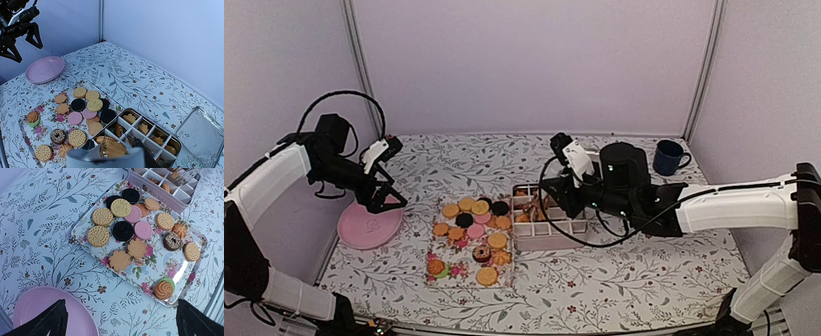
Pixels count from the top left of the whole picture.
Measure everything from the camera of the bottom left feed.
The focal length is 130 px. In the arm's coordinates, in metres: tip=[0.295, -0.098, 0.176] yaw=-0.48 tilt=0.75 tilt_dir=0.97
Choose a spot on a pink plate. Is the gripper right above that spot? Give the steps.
Pink plate: pixel (34, 313)
Going straight down, the gripper lands at: (112, 291)
Offset right in the image ~ -0.173 m
Offset up in the image ~ -0.063 m
Image right, in the arm's axes = (cos(yaw), sin(yaw)) = (cos(-0.48), sin(-0.48)) = (0.887, -0.462)
Image up, in the arm's axes = (-sin(yaw), cos(yaw)) = (0.462, 0.887)
Move = offset right * image right + offset up * image up = -0.173 * (0.887, -0.462) + (-0.063) * (0.462, 0.887) = (-0.183, 0.024) m
Goal = tip + move = (0.295, -0.098) + (-0.183, 0.024) = (0.112, -0.074) m
Length of the move = sqrt((-0.183)**2 + 0.024**2) = 0.185 m
Lined up (within 0.02 m)? 0.185 >= 0.02, so no
